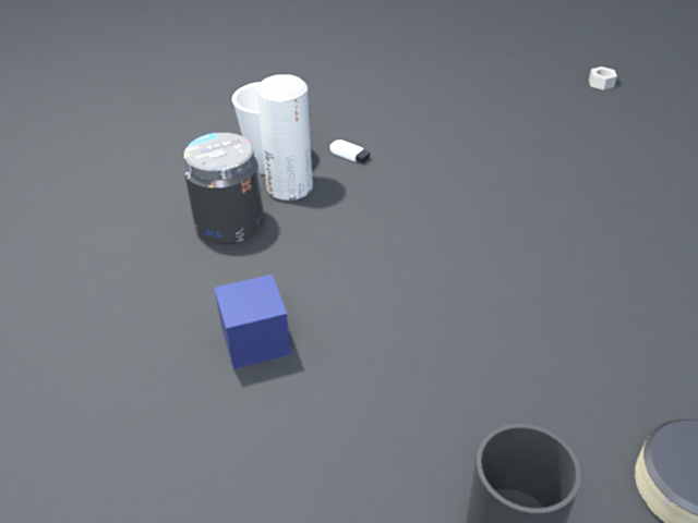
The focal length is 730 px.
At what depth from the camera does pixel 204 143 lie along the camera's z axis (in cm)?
74.8

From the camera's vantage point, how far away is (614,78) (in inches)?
40.26

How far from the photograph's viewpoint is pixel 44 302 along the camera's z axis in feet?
2.344

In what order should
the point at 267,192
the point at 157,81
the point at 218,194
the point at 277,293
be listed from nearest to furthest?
the point at 277,293, the point at 218,194, the point at 267,192, the point at 157,81

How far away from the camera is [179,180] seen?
2.855 feet

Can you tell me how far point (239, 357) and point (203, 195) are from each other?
184mm

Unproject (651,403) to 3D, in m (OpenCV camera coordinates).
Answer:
(0.254, 0.119, 0.613)

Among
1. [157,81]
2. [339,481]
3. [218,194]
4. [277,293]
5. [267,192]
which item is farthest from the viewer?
[157,81]

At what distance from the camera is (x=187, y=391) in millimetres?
628

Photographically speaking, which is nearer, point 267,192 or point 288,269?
point 288,269

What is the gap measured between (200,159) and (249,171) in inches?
1.96

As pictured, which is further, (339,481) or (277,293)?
(277,293)

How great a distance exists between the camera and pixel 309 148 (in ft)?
2.652

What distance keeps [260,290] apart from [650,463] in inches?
13.45

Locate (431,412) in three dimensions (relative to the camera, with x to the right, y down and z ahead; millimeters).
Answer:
(69, 126, 609)

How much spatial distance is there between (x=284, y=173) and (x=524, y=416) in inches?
14.66

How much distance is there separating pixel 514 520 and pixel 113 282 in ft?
1.507

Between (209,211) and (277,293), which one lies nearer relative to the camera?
(277,293)

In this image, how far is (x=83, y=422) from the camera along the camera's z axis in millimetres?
605

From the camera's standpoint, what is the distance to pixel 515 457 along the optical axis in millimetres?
522

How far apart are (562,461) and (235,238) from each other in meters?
0.412

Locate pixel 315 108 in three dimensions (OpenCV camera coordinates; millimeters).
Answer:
(-45, -209, 997)

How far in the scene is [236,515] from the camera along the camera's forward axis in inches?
21.25
